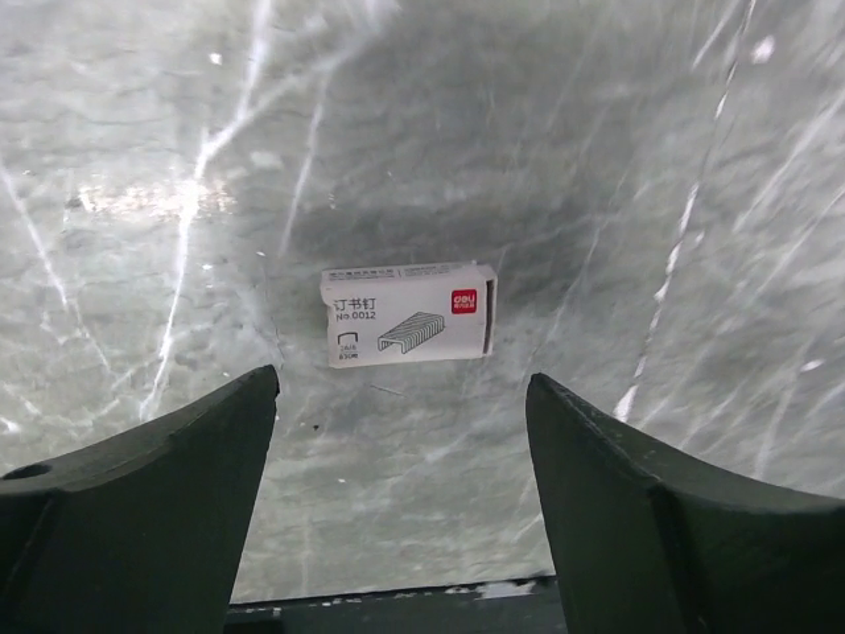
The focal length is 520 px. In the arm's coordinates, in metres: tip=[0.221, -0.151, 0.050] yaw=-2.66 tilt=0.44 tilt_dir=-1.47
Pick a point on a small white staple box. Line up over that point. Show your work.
Small white staple box: at (409, 313)
Where the gripper would land: (390, 336)
Error right in the image ≈ 0.007 m
Error up in the image ≈ 0.007 m
Image right, in the arm's axes = (cos(yaw), sin(yaw)) = (cos(-2.66), sin(-2.66)) = (-0.886, -0.463)
Image up, in the arm's axes = (-sin(yaw), cos(yaw)) = (0.463, -0.886)
Move = error right × image right + error up × image up = 0.007 × (-0.886, -0.463) + 0.007 × (0.463, -0.886) = (-0.003, -0.009) m
New position = tip + move = (0.221, -0.151) + (-0.003, -0.009) = (0.218, -0.160) m
Distance to move = √((-0.003)² + (-0.009)²) = 0.009 m
Lined up before the move (within 0.02 m)? 0.009 < 0.02, so yes
